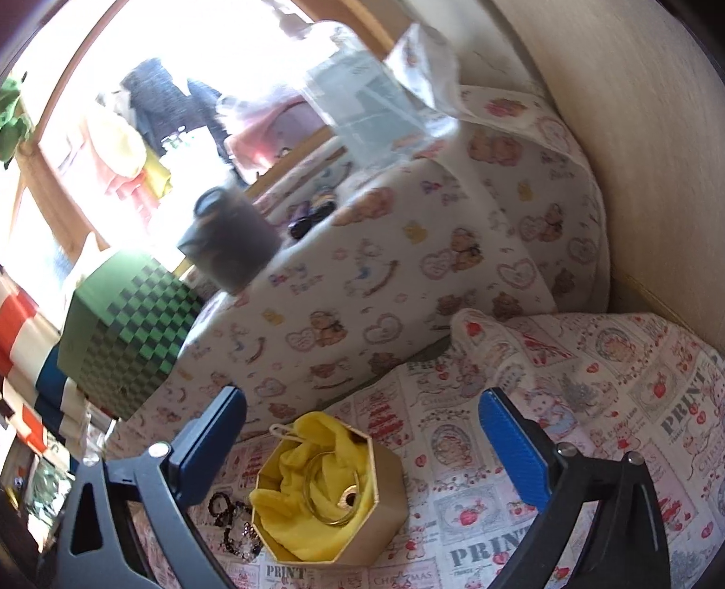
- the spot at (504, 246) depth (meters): 0.190
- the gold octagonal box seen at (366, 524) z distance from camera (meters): 0.123
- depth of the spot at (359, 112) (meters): 0.198
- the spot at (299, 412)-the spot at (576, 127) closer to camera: spot at (576, 127)
